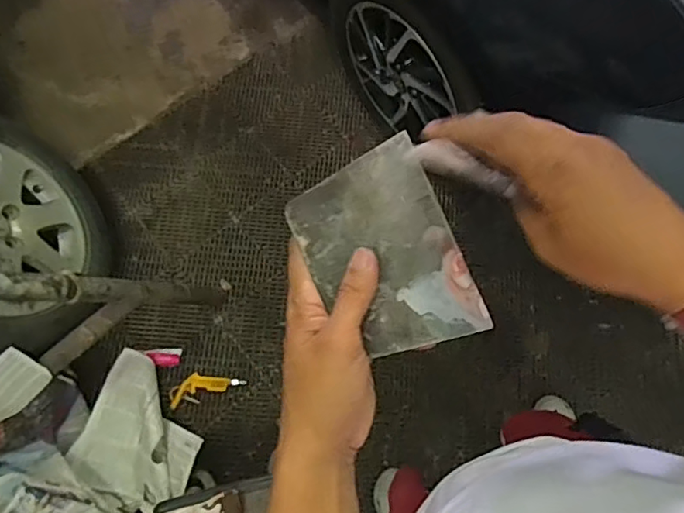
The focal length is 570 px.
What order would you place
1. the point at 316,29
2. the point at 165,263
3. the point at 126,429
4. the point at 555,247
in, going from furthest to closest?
the point at 316,29 > the point at 165,263 > the point at 126,429 > the point at 555,247

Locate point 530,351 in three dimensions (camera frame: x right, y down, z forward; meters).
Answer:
(0.495, 0.250, 1.467)

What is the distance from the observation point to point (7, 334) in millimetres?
1198

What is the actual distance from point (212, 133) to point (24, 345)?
783 millimetres

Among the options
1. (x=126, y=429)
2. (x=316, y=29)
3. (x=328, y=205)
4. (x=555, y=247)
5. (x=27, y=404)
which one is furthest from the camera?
(x=316, y=29)

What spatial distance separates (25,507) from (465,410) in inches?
39.09

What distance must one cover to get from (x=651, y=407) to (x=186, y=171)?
1.414 metres

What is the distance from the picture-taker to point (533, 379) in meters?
1.451

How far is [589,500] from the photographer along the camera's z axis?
0.358m

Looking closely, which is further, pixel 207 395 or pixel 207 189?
pixel 207 189

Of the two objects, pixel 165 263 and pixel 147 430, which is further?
pixel 165 263

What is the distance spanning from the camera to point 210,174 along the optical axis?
1667 millimetres

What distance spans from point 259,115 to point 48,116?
0.603m

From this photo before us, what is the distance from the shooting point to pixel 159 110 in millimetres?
1760

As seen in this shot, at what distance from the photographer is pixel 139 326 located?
4.916ft

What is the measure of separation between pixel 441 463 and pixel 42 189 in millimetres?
1173

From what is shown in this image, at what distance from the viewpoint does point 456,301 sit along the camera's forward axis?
38.5 centimetres

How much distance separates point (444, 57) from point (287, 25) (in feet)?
2.650

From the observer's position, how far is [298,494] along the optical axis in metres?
0.343

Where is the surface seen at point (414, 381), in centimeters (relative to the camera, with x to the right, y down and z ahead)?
(18.9, 32.3, 146.5)

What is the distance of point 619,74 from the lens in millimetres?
1201

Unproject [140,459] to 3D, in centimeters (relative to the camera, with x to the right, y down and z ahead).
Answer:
(-46.4, 46.9, 136.3)

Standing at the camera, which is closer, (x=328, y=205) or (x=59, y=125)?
(x=328, y=205)
